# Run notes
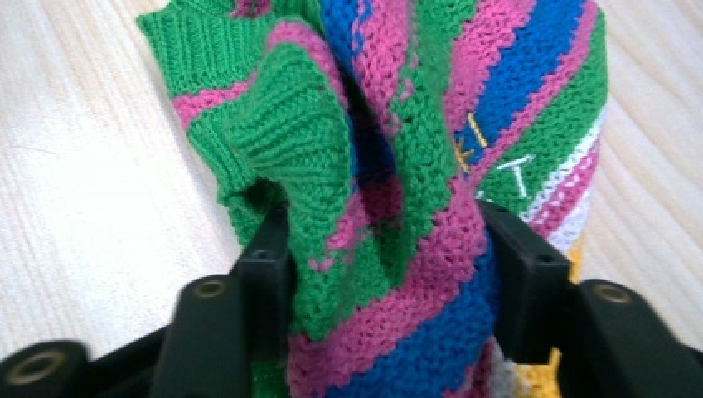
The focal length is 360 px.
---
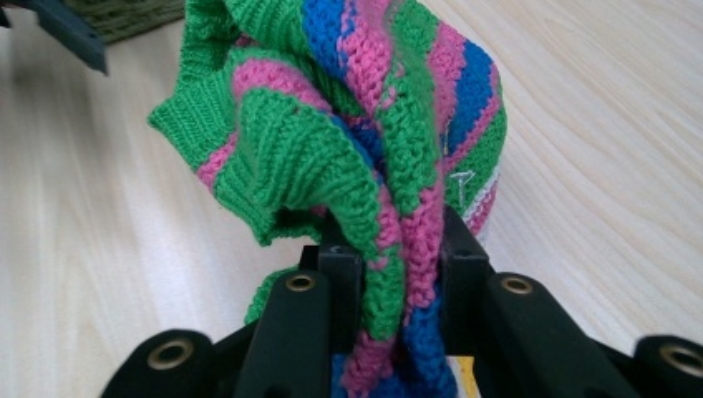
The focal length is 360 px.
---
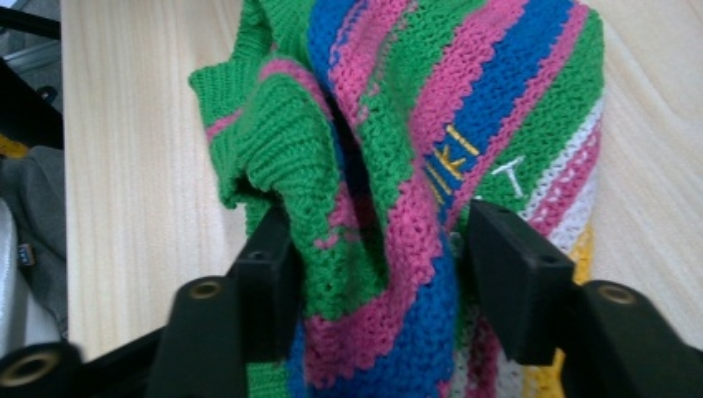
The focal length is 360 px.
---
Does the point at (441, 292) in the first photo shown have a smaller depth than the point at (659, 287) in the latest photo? yes
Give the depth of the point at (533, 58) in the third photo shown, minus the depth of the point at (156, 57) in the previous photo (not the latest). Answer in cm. -17.1 cm
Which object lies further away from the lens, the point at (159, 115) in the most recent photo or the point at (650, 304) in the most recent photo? the point at (159, 115) in the most recent photo
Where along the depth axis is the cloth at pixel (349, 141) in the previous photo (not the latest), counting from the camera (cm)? 7.7 cm
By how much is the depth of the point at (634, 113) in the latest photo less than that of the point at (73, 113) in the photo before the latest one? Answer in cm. 12.8 cm
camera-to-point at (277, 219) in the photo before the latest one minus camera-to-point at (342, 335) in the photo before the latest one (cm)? 2.4 cm
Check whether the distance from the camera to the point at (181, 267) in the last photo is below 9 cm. no
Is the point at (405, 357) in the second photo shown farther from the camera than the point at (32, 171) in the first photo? no
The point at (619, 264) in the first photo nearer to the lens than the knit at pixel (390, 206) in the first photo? no
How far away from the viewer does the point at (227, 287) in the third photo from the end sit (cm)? 6.5 cm
